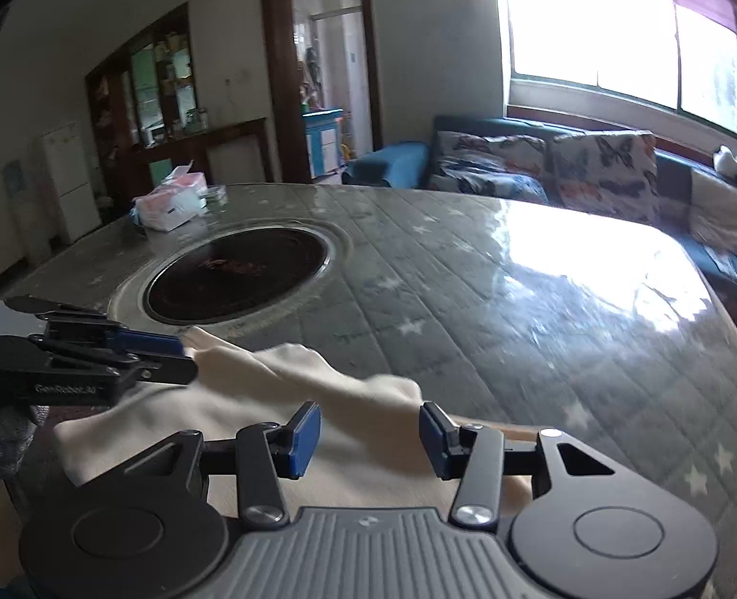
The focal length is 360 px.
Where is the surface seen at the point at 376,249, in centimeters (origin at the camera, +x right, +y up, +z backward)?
(0.9, 5.8, -41.1)

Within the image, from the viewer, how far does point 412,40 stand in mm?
1712

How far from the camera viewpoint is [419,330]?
27.7 centimetres

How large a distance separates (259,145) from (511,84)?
6.302 feet

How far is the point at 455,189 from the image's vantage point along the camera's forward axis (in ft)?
5.257

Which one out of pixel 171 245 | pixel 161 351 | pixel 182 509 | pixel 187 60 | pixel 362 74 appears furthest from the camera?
pixel 362 74

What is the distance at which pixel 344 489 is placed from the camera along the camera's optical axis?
0.154 metres

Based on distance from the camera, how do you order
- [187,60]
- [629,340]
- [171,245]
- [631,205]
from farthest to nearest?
[187,60] → [631,205] → [171,245] → [629,340]

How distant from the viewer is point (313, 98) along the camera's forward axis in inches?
140.65

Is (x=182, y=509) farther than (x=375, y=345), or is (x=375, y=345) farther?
(x=375, y=345)

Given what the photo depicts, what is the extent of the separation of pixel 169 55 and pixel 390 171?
2790mm

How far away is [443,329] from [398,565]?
241 millimetres

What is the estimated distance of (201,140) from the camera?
1.992m

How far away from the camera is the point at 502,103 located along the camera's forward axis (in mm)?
1733

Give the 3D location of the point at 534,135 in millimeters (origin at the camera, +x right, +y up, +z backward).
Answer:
(892, 904, -1637)

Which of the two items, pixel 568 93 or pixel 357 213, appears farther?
pixel 568 93

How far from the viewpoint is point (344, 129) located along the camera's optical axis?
13.245 feet

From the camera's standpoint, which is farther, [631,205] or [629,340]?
[631,205]

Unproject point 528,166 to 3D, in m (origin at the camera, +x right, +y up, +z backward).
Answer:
(0.828, 0.703, -1.633)

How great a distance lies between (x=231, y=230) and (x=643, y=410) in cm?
55.6

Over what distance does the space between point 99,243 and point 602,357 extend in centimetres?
86.2

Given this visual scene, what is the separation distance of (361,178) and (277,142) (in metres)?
1.418

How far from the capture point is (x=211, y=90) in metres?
2.372
